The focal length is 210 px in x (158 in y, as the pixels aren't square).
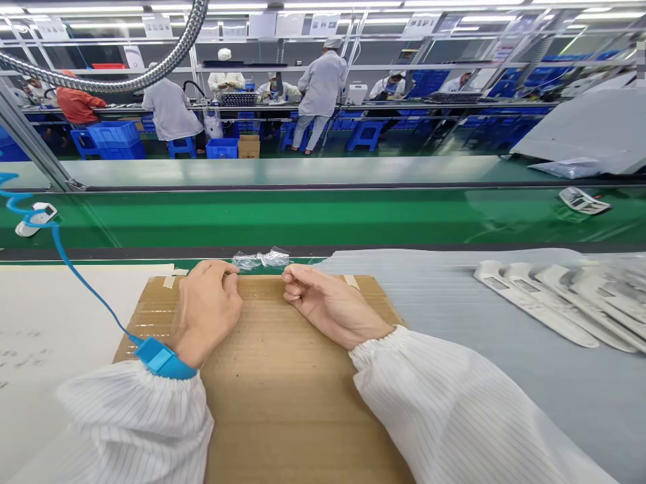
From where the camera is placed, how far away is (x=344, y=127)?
4512 mm

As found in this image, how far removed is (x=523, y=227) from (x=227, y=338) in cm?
154.3

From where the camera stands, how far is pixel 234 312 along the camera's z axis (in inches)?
8.70

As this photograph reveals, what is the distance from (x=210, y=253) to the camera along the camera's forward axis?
0.335m

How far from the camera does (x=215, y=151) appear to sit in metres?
2.417

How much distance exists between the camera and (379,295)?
371mm

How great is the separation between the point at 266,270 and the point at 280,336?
133 mm

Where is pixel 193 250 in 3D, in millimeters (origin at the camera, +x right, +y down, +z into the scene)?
(-229, 22, 333)

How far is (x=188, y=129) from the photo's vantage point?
2361 mm

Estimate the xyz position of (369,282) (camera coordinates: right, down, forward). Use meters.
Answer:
(0.065, 0.085, 0.389)

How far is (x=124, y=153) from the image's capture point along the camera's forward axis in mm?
2163

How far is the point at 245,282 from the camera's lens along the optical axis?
30.9 centimetres

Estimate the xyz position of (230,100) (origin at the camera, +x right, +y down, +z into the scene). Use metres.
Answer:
(-1.226, -2.666, 2.675)

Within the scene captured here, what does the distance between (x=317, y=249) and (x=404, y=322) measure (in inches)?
7.34

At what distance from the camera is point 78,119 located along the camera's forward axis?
193.1cm
